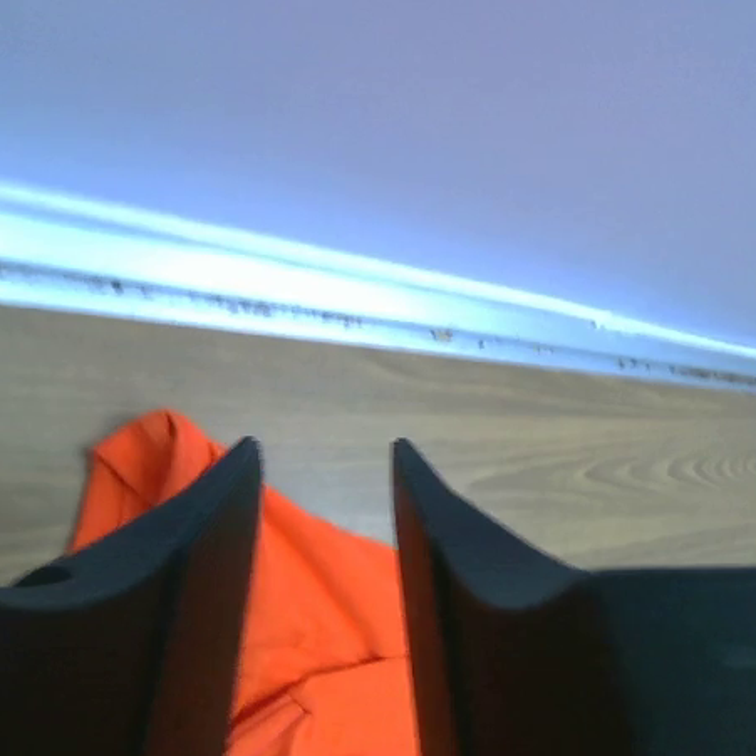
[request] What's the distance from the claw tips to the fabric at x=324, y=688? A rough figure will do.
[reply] Approximately 6 in.
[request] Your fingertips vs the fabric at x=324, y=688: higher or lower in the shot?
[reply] Higher.
